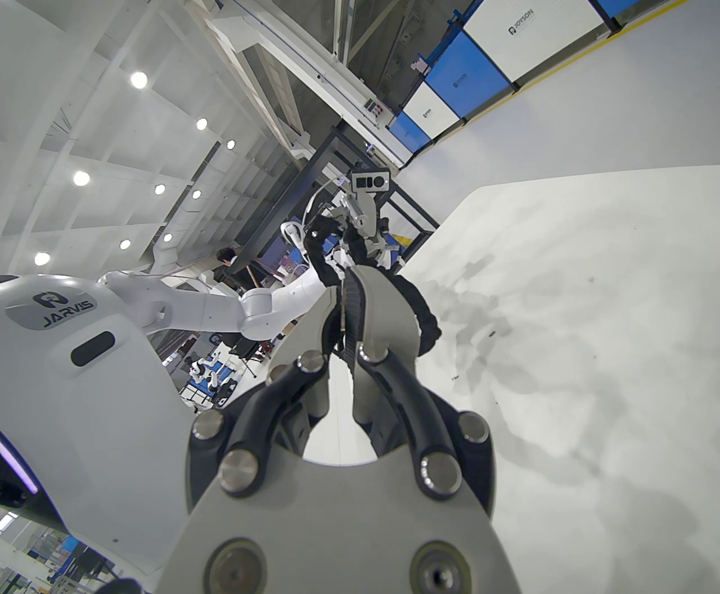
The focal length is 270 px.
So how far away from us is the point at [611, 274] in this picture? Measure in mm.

290 millimetres or so.

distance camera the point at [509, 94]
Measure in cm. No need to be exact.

I'd estimate 381 centimetres.

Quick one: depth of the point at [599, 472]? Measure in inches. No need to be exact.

It's about 8 inches away.

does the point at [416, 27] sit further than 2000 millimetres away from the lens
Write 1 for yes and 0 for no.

1

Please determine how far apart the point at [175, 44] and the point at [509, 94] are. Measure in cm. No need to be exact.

Estimated: 483 centimetres.

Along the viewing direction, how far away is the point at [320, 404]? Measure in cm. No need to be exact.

Looks like 9 centimetres.

